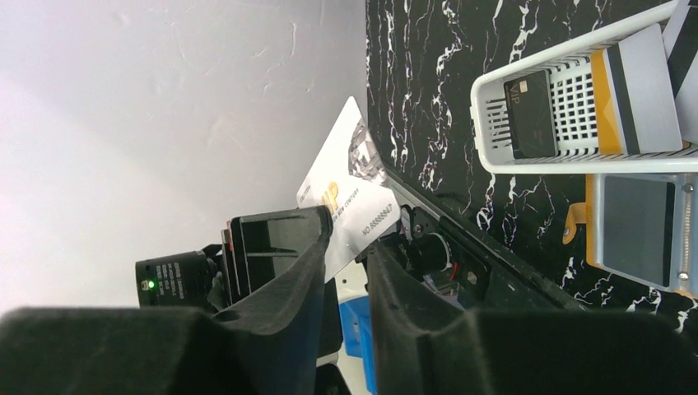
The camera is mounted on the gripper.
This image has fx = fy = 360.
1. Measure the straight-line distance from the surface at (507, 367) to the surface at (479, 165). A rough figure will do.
Estimated: 48 cm.
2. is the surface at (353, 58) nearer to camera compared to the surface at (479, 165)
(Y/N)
N
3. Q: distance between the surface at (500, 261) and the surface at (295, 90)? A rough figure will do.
About 49 cm.
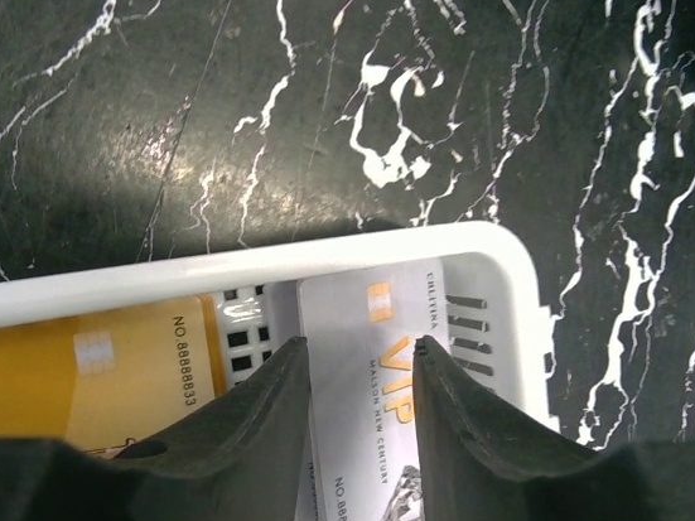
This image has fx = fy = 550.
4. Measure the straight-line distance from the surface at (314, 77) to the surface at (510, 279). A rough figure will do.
Estimated: 9 cm.
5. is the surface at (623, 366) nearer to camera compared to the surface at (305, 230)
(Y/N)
N
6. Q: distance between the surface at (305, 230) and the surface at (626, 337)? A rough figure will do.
About 15 cm.
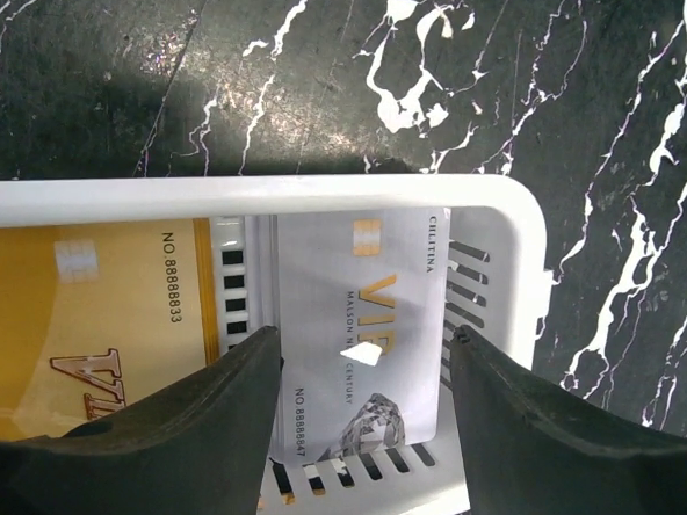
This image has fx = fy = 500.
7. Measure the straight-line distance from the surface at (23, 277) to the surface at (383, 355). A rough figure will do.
Estimated: 10 cm.
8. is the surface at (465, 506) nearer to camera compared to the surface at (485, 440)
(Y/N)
N
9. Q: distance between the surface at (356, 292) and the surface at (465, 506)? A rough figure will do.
About 8 cm.
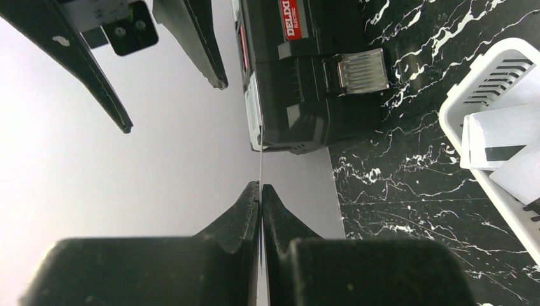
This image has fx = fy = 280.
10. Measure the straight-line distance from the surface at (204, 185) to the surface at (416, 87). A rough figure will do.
Estimated: 46 cm.
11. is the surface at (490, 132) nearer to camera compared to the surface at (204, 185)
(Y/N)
Y
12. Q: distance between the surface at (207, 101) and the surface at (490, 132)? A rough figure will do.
About 55 cm.
